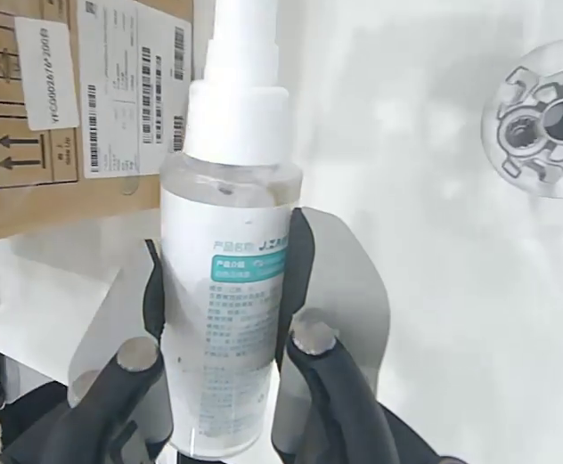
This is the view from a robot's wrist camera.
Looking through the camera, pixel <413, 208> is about 26 centimeters away.
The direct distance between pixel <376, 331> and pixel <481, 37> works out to 20 centimeters.
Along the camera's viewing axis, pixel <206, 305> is 11 centimeters out.
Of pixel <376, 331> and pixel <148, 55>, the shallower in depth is pixel <376, 331>.
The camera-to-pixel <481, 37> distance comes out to 23 centimeters.
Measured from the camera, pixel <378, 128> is 26 centimeters away.
